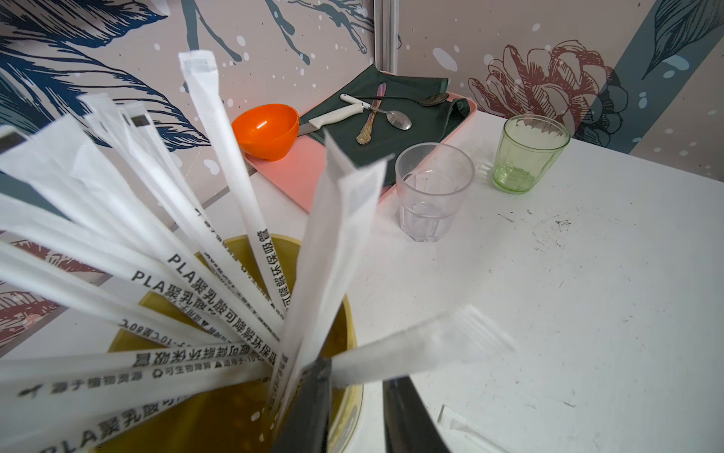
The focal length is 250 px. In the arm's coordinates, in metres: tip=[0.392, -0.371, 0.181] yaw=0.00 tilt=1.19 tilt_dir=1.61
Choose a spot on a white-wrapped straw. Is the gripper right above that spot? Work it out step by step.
White-wrapped straw: at (200, 70)
Where the gripper would land: (357, 365)
Gap right in the image ≈ -0.063 m
Gap up in the image ≈ 0.095 m
Image right, in the arm's axes = (cos(yaw), sin(yaw)) = (cos(0.00), sin(0.00)) = (1.000, 0.000)
Image up, in the arm's axes = (-sin(yaw), cos(yaw)) = (0.000, 1.000)
Move = gap right · image right + gap up · image up = -0.063 · (1.000, 0.000) + 0.095 · (0.000, 1.000) = (-0.063, 0.095) m
New position = tip + move = (0.392, -0.371) + (-0.063, 0.095) = (0.329, -0.276) m
Distance to move = √((-0.063)² + 0.095²) = 0.114 m
Lined up (within 0.02 m)? 0.114 ≥ 0.02, so no
